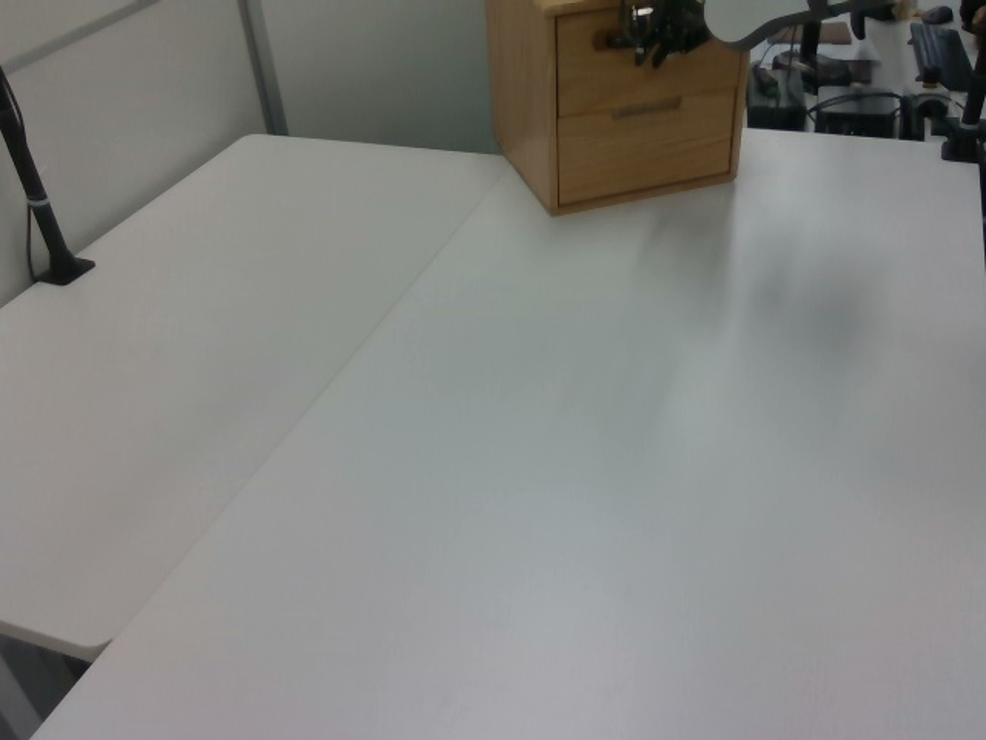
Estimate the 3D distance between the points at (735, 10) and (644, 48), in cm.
29.8
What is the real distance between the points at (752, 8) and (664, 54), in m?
0.32
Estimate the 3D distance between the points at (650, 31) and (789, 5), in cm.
33.6
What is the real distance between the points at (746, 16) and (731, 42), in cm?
4.3
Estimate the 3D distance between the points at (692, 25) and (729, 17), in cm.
20.1
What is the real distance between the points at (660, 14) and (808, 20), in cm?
30.1
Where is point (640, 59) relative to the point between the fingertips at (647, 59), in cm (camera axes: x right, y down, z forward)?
-1.5, 0.6, -1.9
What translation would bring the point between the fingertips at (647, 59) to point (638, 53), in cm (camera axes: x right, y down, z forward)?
-1.8, 0.0, -2.8
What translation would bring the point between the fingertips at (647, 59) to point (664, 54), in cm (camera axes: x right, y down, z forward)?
2.1, 0.3, -2.9
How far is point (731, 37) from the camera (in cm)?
112.6
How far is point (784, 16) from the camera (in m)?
1.07
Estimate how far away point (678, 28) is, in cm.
134.5
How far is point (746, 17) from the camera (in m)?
1.10
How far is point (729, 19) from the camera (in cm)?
110.9
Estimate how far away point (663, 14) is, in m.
1.31
